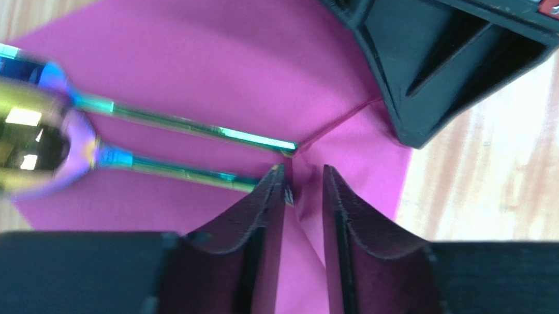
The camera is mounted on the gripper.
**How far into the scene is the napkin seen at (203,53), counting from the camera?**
Approx. 5.8 in

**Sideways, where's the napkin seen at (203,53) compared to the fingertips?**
Left: 1.7 in

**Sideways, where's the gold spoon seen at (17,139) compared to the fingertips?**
Left: 3.9 in

